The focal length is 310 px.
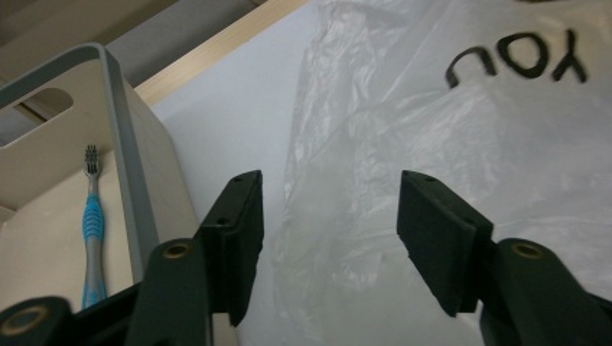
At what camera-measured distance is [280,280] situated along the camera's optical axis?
0.604 feet

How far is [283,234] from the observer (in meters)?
0.20

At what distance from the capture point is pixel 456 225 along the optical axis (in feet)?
0.23

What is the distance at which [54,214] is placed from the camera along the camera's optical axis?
27.1cm

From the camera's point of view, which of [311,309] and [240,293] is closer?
[240,293]

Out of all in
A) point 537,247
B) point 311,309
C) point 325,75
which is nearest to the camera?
point 537,247

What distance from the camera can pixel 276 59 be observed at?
0.30 m

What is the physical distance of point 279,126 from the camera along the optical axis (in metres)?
0.25

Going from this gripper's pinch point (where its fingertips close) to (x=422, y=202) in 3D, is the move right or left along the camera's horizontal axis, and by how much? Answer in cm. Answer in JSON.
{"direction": "right", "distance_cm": 2.3}

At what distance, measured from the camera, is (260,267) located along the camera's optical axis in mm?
193

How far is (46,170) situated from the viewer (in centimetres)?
28.2

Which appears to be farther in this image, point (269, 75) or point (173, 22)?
point (173, 22)

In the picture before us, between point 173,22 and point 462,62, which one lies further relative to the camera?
point 173,22

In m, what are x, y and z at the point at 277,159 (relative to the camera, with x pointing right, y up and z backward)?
(-0.021, 0.011, -0.235)

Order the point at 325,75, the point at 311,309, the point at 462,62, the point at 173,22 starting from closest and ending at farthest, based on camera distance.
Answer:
the point at 311,309, the point at 462,62, the point at 325,75, the point at 173,22

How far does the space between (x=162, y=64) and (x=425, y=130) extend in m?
1.88

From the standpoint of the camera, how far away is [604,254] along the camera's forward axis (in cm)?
14.5

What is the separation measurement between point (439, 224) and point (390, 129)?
14.8cm

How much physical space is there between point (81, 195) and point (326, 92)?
0.23m

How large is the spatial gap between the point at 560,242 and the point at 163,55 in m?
2.04

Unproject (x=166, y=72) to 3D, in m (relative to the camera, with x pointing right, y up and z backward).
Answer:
(-0.174, 0.126, -0.390)

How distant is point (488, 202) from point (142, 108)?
0.24 metres

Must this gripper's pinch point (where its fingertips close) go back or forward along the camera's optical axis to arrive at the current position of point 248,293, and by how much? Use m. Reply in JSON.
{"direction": "back", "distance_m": 0.033}

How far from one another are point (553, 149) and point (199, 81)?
0.30 metres

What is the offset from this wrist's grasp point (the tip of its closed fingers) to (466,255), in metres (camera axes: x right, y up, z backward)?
(0.027, -0.011, 0.043)

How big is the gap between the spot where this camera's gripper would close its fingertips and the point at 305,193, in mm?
98

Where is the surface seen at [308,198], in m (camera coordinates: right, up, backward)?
(0.002, -0.016, -0.208)
